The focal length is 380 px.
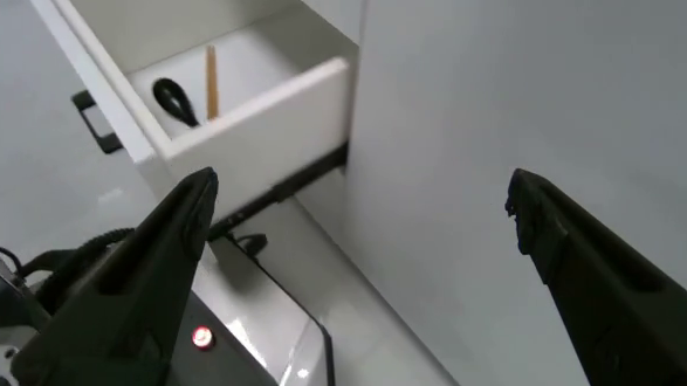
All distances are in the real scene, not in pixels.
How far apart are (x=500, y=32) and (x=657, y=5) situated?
79 millimetres

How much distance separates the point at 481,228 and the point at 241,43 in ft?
1.58

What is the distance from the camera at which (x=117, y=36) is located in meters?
0.53

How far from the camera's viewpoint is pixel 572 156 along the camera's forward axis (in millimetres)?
237

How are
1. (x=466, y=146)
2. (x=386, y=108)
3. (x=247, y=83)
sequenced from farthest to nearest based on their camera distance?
(x=247, y=83)
(x=386, y=108)
(x=466, y=146)

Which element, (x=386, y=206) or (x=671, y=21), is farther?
(x=386, y=206)

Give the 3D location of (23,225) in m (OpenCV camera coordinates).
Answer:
(-0.710, 0.071, 0.833)

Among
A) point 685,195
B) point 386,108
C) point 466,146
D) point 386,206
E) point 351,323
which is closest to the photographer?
point 685,195

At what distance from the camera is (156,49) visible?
0.57 meters

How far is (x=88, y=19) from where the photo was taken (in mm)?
488

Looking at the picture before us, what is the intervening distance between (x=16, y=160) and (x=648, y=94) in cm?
119.8

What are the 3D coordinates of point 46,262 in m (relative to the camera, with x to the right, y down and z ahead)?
(-0.458, 0.107, 0.578)

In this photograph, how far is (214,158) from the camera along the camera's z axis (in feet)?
1.22

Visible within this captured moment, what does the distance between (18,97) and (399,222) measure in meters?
1.14

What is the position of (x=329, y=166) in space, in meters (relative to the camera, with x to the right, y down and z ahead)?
(-0.020, -0.035, 0.517)

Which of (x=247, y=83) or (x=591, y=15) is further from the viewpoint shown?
(x=247, y=83)

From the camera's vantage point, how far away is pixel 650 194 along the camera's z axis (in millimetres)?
212

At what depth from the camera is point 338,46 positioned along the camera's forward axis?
0.62 meters

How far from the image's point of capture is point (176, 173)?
349 mm

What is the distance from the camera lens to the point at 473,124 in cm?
28.9

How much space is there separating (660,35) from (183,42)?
600 millimetres

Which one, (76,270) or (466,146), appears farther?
(76,270)

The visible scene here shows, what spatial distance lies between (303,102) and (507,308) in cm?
29.3
